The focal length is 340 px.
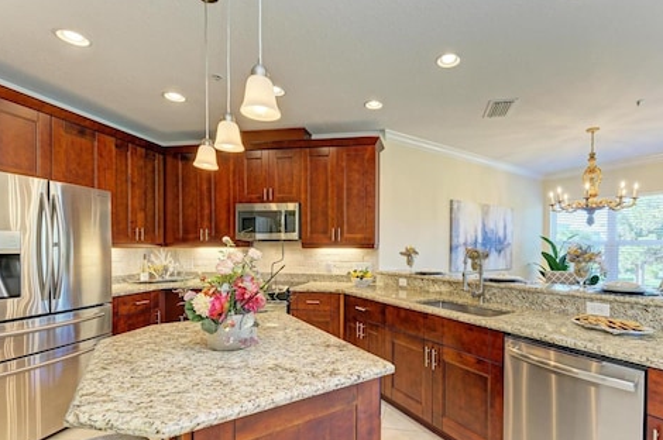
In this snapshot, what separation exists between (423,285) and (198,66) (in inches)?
102

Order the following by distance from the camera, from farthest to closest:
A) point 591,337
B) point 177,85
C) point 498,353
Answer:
point 177,85 > point 498,353 > point 591,337

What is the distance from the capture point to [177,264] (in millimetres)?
4691

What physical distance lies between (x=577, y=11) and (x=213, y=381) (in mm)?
2469

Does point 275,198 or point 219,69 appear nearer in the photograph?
point 219,69

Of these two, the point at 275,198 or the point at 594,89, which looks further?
the point at 275,198

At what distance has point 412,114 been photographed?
11.3ft

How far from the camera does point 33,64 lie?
9.39 feet

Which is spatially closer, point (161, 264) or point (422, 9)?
point (422, 9)

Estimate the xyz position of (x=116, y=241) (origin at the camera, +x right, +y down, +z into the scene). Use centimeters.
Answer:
(-210, 25, 375)

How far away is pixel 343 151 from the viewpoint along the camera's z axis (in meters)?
3.90

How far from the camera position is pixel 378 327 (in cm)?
295

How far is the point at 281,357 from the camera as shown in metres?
1.33

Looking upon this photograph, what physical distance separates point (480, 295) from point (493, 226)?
2.77 meters

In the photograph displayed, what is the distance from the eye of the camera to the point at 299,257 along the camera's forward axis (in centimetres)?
437

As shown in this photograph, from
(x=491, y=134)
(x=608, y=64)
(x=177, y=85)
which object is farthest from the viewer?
(x=491, y=134)

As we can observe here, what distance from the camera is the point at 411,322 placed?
2565 millimetres

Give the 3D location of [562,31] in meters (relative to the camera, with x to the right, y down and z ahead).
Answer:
(1.38, -1.11, 1.98)

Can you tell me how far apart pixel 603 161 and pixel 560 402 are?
16.1 feet

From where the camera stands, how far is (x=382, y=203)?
4.01 meters

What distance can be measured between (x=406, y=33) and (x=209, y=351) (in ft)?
6.70

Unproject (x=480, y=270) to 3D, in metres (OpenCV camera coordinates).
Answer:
(1.20, 0.41, 2.59)

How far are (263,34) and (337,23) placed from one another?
472mm
